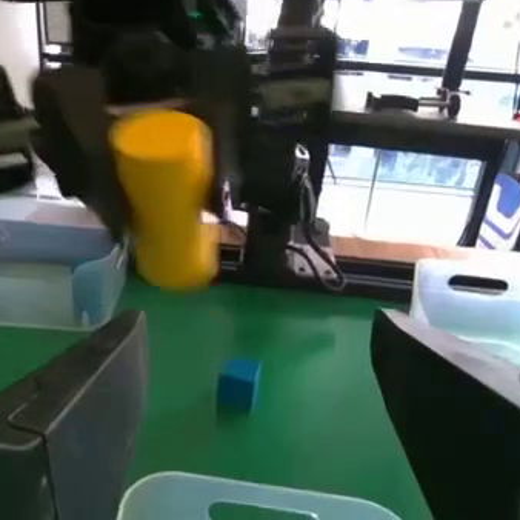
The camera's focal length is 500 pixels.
Width across the small blue block, please. (Unit: inches) 1.3 inches
How much distance separates the camera from the small blue block in inches? 15.7 inches
